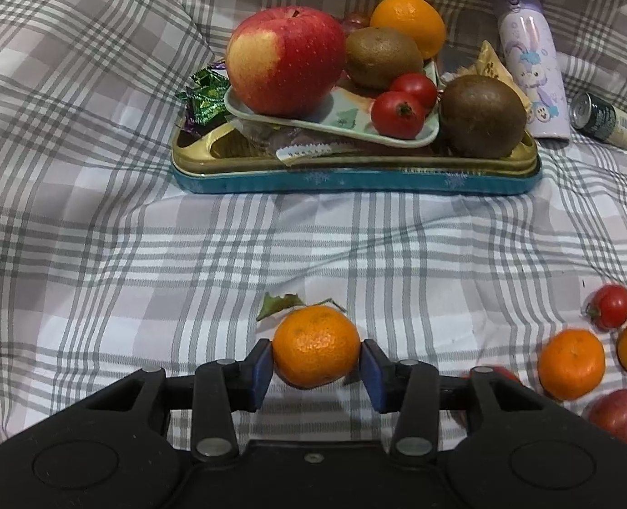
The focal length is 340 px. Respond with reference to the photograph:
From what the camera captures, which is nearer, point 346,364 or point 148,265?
point 346,364

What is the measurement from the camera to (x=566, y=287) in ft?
0.63

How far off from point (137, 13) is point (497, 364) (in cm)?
42.3

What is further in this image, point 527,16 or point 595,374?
point 527,16

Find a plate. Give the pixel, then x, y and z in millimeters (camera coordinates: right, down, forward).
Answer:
(340, 124), at (18, -87, 214)

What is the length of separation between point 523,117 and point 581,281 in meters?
0.13

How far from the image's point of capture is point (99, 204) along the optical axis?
211 millimetres

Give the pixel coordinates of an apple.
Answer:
[284,60]

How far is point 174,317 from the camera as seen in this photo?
188 mm

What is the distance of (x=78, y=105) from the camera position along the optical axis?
0.20 meters

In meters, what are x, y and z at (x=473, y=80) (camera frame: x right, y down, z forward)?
(0.107, -0.119, 0.188)

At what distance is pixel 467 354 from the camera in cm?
17.2

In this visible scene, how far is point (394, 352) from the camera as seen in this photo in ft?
0.57

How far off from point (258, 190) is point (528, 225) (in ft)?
0.67

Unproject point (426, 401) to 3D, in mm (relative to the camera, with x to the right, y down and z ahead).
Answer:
(29, 37, 77)

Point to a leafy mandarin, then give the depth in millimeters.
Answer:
(316, 352), 131 millimeters

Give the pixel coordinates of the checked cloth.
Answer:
(85, 253)

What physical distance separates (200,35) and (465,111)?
297 mm

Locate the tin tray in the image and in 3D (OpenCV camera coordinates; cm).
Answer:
[354, 182], at (2.8, -5.1, 23.4)

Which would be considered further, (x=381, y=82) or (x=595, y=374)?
(x=381, y=82)

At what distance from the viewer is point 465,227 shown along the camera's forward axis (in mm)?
214

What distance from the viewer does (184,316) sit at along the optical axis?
18.8cm
